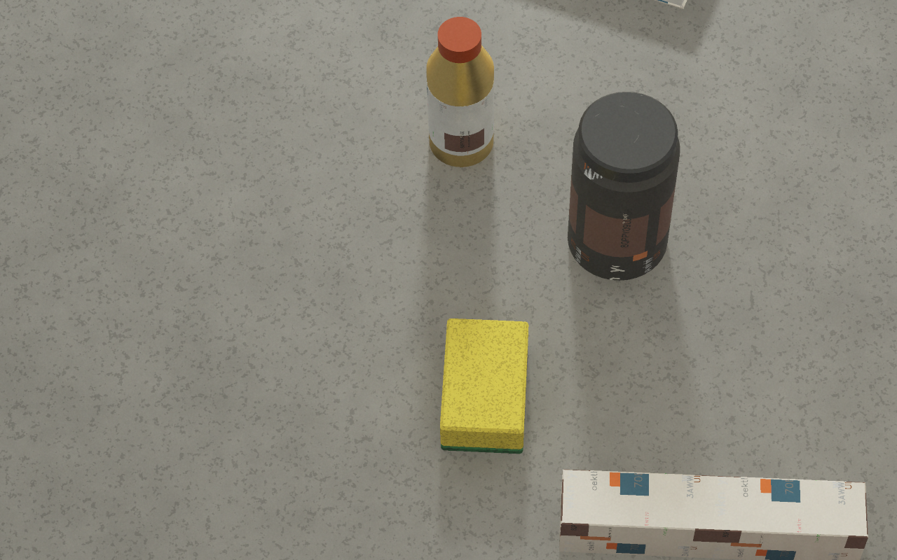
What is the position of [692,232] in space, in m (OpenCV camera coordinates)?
(0.174, -0.034, 1.522)

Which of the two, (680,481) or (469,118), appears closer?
(680,481)

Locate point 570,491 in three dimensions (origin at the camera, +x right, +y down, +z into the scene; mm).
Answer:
(78, 136, 1370)

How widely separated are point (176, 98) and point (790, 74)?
1.505 ft

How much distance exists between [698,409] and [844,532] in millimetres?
146

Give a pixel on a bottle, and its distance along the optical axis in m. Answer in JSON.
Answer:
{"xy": [460, 95], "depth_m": 1.478}

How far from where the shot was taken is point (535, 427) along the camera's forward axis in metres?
1.444

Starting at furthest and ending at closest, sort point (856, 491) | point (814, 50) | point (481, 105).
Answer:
point (814, 50), point (481, 105), point (856, 491)

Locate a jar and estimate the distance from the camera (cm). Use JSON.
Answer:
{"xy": [622, 185], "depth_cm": 139.8}

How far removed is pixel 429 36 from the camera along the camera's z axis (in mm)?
1616

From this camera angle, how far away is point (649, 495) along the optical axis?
4.486ft

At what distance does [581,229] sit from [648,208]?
61 mm

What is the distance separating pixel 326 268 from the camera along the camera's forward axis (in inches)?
59.49

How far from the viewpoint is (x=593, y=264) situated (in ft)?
4.879

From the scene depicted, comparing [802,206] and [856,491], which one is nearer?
[856,491]

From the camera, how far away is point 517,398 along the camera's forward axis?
141.8cm

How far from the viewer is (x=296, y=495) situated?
1.420m

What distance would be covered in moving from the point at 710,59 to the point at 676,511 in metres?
0.398

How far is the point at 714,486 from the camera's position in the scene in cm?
137.0
